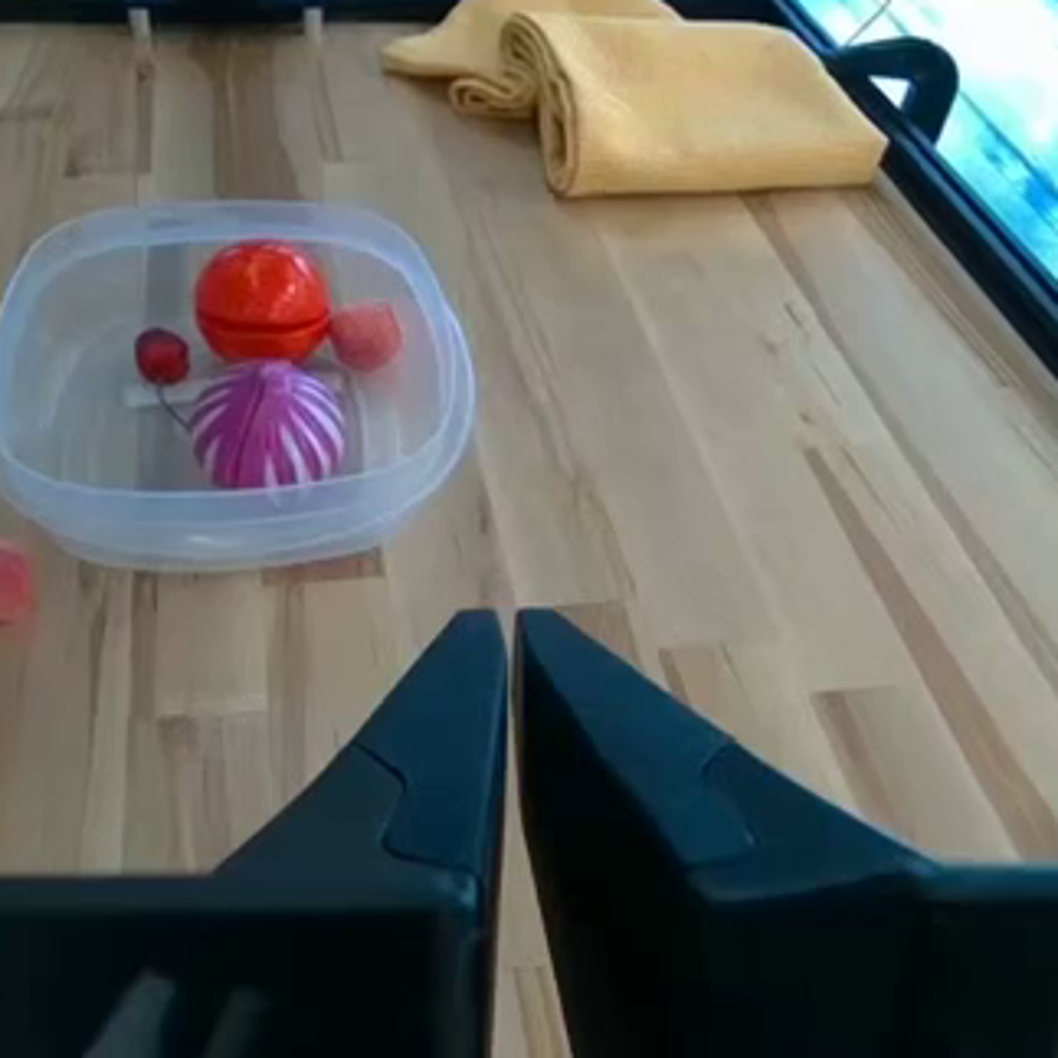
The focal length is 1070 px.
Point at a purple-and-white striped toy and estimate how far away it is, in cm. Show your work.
Location: (270, 420)
Edge pixels: (191, 424), (342, 424)
Span in the image = 342 − 191 = 151 px
True span ≈ 5.5 cm
Depth = focal length × true span / span in the image = 1070 × 5.5 / 151 = 39.0 cm
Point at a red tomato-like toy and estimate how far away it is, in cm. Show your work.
Location: (260, 302)
Edge pixels: (198, 301), (325, 301)
Span in the image = 325 − 198 = 127 px
True span ≈ 5.1 cm
Depth = focal length × true span / span in the image = 1070 × 5.1 / 127 = 43.0 cm
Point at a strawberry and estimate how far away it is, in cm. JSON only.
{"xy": [365, 325], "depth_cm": 45.0}
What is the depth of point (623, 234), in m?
0.546
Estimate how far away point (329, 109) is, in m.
0.615
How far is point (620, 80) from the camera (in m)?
0.584
